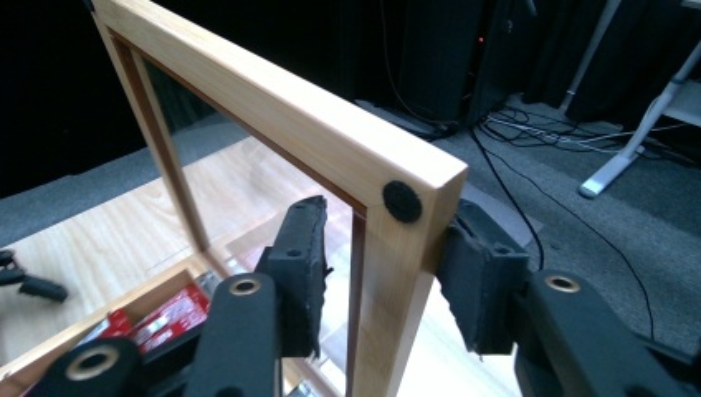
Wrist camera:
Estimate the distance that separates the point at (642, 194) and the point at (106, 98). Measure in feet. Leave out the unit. 7.0
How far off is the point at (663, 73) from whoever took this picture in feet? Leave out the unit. 5.0
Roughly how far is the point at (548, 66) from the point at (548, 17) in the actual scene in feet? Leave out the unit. 0.8
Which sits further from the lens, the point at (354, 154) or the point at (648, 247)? point at (648, 247)
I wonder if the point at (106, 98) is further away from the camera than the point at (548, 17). nope
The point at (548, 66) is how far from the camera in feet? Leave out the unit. 6.1
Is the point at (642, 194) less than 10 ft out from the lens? yep
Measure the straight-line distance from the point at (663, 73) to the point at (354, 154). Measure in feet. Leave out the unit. 6.8
